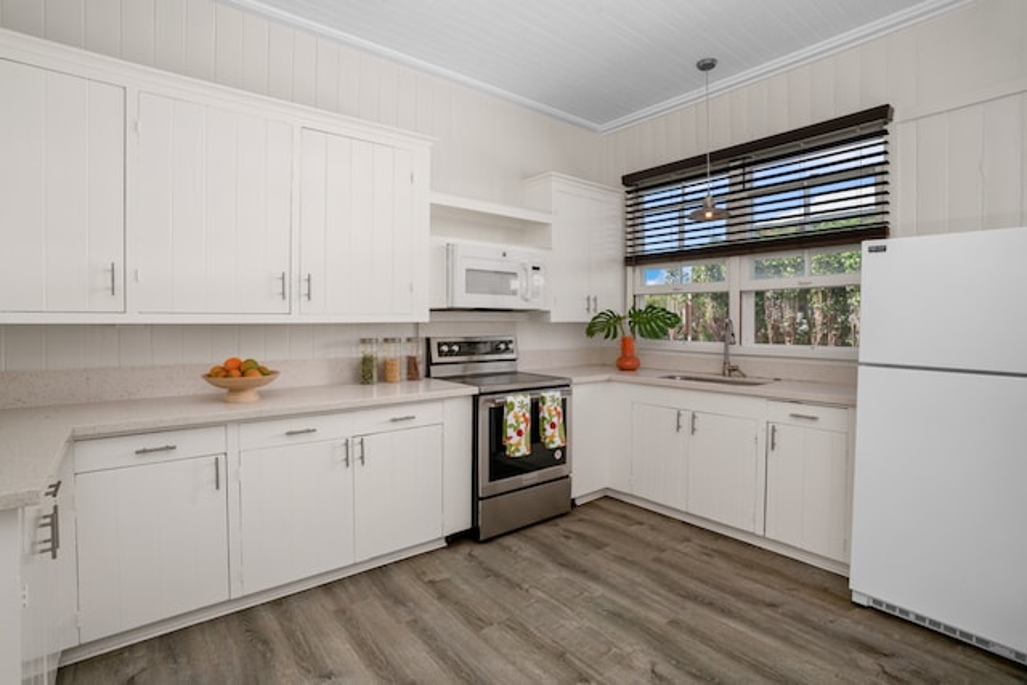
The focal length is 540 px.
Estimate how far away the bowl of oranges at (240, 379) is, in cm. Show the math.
Edge pixels: (202, 376), (277, 376)
True span ≈ 33.7 cm
Apparent span = 277 − 202 = 75 px
Distance = focal length × true span / apparent span = 540 × 33.7 / 75 = 242.6 cm
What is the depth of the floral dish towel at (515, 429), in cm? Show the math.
Edge pixels: (516, 393), (517, 457)
True span ≈ 36.9 cm
Apparent span = √((517 − 516)² + (457 − 393)²) = 64 px
Distance = focal length × true span / apparent span = 540 × 36.9 / 64 = 311.3 cm
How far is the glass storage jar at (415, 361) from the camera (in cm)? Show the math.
Edge pixels: (414, 336), (414, 380)
True span ≈ 27.6 cm
Apparent span = 380 − 336 = 44 px
Distance = focal length × true span / apparent span = 540 × 27.6 / 44 = 338.7 cm
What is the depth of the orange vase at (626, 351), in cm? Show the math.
Edge pixels: (628, 334), (627, 371)
True span ≈ 27.5 cm
Apparent span = √((628 − 627)² + (371 − 334)²) = 37 px
Distance = focal length × true span / apparent span = 540 × 27.5 / 37 = 401.4 cm
